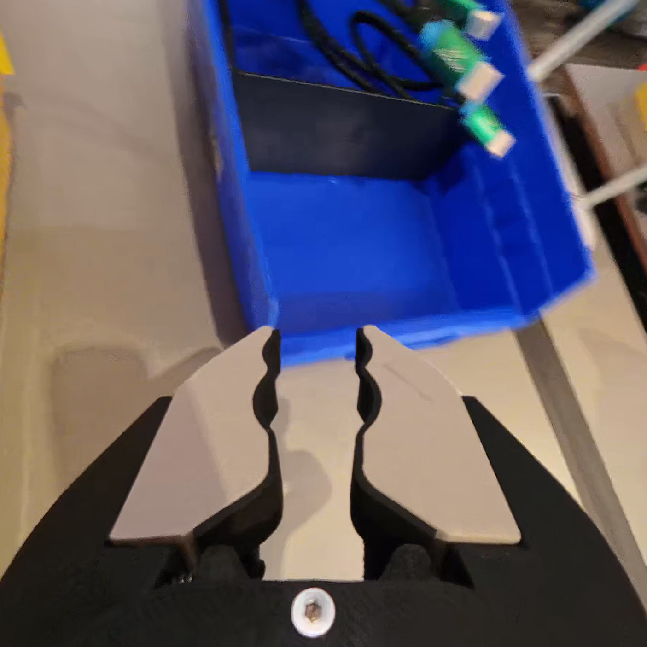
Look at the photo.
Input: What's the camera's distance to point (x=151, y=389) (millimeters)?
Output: 216mm
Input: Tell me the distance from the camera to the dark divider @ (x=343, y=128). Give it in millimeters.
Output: 261mm
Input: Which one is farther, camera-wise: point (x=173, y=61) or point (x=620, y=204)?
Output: point (x=620, y=204)
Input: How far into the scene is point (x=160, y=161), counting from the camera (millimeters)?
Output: 262mm
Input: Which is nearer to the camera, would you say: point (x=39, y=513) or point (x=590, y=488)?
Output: point (x=39, y=513)
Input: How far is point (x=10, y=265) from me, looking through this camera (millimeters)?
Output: 210mm
